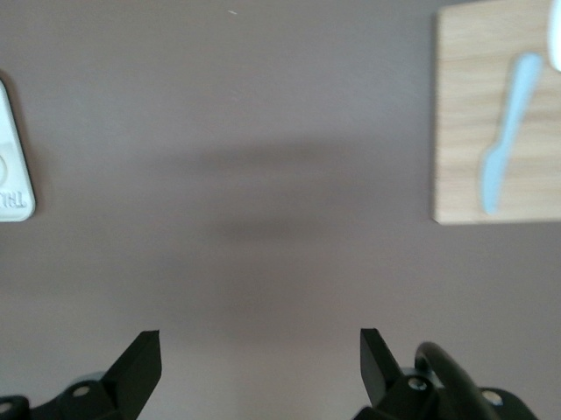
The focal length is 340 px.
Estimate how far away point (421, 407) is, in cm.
9.4
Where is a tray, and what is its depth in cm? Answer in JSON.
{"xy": [13, 175], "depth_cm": 50.0}
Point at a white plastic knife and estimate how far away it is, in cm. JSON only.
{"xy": [493, 170], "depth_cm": 38.5}
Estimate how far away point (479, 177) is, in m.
0.390
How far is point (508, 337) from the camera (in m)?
0.443
